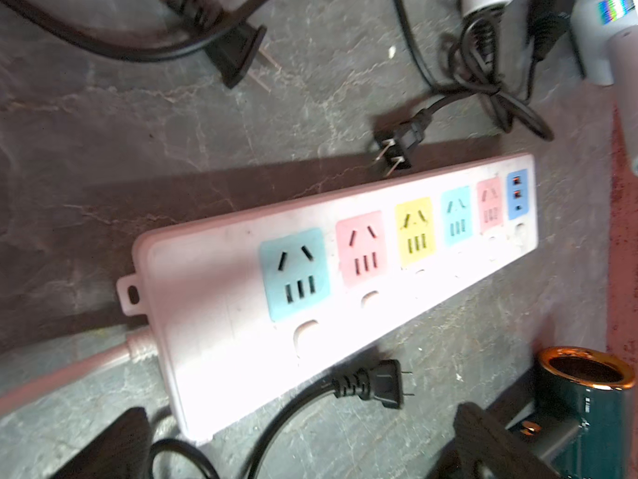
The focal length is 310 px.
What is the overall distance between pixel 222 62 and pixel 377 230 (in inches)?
4.21

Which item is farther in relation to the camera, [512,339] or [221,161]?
[512,339]

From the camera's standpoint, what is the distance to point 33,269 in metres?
0.110

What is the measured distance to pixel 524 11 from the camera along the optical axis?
311 millimetres

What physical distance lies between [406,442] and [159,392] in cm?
19.1

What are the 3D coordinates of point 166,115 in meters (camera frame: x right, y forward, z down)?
(-0.068, 0.135, -0.051)

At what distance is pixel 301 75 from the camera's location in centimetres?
17.4

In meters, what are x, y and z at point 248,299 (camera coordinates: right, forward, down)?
(-0.030, 0.129, 0.024)

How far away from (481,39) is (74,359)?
1.050 ft

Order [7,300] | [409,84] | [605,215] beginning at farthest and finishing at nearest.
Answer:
1. [605,215]
2. [409,84]
3. [7,300]

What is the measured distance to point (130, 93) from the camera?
0.416 feet

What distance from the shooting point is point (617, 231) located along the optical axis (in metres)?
0.533

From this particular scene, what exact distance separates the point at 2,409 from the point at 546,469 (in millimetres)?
164

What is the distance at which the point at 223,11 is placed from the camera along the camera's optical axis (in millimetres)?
133

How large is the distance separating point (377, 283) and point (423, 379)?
12.2 centimetres

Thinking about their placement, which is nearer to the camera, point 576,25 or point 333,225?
point 333,225

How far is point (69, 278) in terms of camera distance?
117mm

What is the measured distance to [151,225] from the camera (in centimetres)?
13.3

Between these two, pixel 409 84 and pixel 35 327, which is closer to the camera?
pixel 35 327

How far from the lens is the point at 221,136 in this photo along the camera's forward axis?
0.149m

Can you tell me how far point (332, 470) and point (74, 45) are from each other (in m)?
0.243

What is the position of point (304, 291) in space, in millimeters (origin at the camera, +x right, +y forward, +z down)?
(-7, 144, 23)

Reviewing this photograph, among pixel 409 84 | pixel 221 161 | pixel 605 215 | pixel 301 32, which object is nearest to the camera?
pixel 221 161
